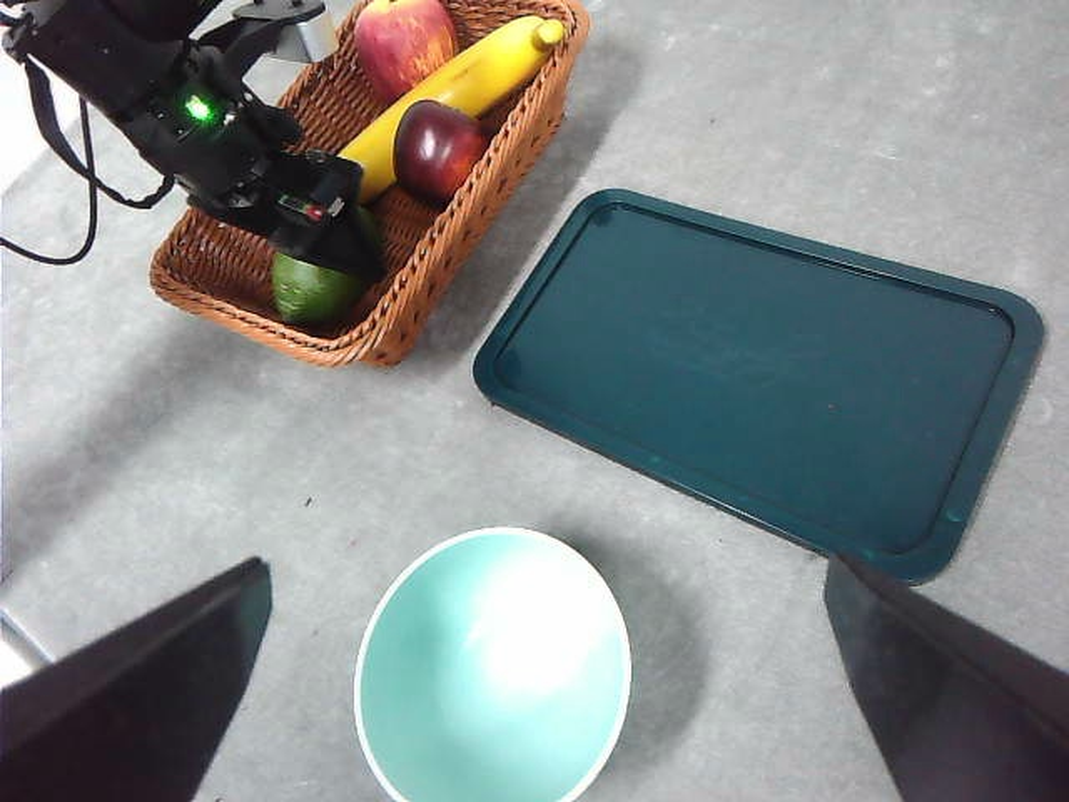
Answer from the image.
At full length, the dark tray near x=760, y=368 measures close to 26.9cm.
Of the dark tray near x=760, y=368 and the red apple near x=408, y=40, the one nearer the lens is the dark tray.
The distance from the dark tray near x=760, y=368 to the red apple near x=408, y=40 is 32.5cm.
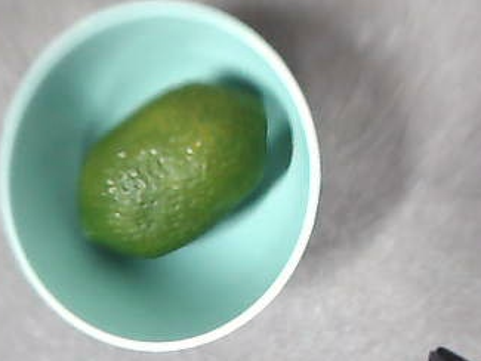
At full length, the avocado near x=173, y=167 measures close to 8.3cm.
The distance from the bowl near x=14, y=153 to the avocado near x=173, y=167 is 6.9cm.
